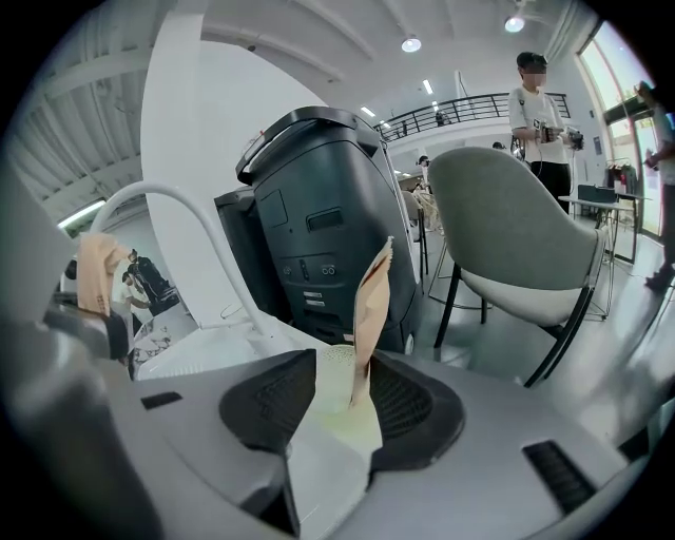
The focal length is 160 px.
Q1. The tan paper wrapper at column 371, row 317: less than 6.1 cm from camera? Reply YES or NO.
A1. NO

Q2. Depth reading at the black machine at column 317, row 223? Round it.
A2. Approx. 47 cm

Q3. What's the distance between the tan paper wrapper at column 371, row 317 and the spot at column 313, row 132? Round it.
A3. Approx. 51 cm

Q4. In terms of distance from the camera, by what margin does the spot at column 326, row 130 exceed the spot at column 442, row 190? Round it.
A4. Approx. 5 cm

